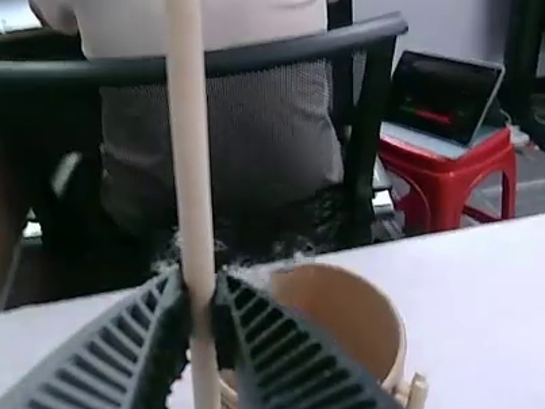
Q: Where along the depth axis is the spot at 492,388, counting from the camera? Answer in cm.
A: Seen from the camera, the spot at 492,388 lies at a depth of 42.3cm.
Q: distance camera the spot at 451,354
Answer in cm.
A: The camera sees the spot at 451,354 at a depth of 45.1cm.
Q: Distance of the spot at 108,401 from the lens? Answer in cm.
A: The z-distance from the camera to the spot at 108,401 is 9.1cm.
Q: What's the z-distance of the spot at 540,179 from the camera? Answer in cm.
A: From where the picture was taken, the spot at 540,179 is about 191.5cm away.
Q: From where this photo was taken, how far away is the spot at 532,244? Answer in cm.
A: In camera coordinates, the spot at 532,244 has a depth of 53.7cm.
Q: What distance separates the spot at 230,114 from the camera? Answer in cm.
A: Along the camera's viewing axis, the spot at 230,114 is 71.3cm out.
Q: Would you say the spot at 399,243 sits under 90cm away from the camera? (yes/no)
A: yes
